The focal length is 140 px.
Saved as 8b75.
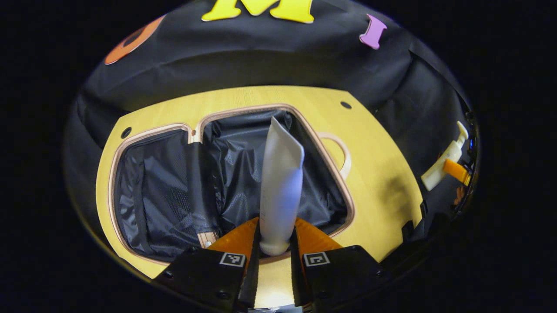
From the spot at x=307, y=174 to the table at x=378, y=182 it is 9 in.
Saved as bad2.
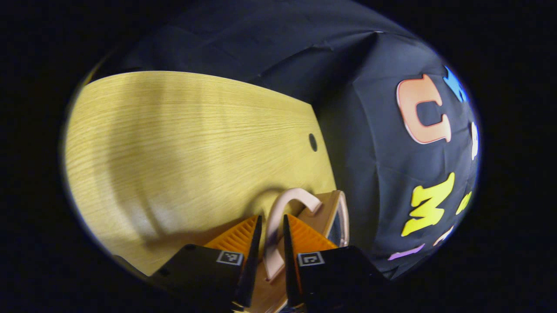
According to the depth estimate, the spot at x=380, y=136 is 13 in from the camera.
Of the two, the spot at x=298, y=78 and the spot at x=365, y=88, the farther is the spot at x=298, y=78.
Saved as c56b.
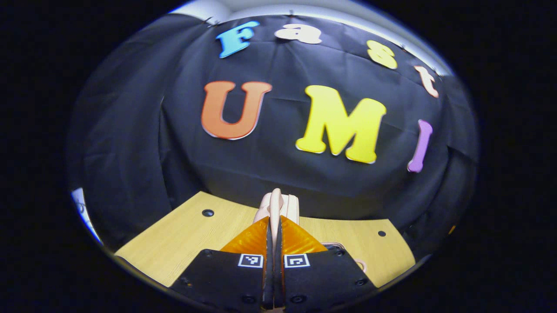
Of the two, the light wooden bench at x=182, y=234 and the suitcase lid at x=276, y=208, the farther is the light wooden bench.
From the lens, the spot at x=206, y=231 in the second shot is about 3 in away.
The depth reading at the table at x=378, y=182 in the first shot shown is 12 in.
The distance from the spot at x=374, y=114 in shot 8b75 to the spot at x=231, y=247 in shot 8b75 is 40 in.
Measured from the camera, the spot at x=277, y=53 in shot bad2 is 12 in away.
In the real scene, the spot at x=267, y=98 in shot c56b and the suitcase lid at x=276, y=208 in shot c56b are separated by 17 in, point to point.
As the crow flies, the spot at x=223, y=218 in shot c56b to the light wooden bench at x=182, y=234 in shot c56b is 7 in.
